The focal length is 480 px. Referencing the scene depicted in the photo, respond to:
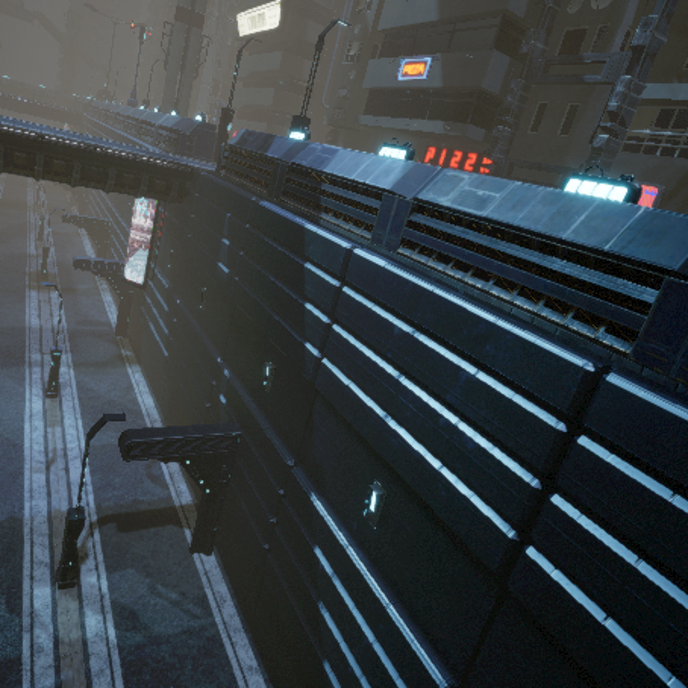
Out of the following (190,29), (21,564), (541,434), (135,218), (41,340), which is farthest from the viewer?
(190,29)

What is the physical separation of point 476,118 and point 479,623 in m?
19.6

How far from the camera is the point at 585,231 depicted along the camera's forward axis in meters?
7.50

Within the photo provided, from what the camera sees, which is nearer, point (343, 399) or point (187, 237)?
point (343, 399)

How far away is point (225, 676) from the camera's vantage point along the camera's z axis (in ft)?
45.3

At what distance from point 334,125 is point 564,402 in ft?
95.6

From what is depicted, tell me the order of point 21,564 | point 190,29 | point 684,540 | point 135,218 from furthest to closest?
1. point 190,29
2. point 135,218
3. point 21,564
4. point 684,540

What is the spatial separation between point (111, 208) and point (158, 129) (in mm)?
12621

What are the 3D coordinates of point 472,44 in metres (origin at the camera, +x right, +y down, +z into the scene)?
(5.62, -13.31, 20.84)

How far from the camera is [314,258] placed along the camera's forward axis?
1235cm

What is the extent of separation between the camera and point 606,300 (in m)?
7.27

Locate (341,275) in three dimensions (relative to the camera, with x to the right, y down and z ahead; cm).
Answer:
(-9, -168, 1146)

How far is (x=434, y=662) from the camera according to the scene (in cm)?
917

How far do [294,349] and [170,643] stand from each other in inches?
355

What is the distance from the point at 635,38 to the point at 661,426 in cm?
1605

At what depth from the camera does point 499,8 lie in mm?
19279

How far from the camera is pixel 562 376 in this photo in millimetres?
7103

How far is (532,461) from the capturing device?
295 inches

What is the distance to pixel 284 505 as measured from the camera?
13304 millimetres

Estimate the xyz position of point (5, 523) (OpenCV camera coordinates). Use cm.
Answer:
(-1118, 585, 1567)

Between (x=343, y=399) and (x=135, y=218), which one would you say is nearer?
(x=343, y=399)

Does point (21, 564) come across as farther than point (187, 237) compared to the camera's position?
No

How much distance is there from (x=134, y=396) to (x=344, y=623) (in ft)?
57.8
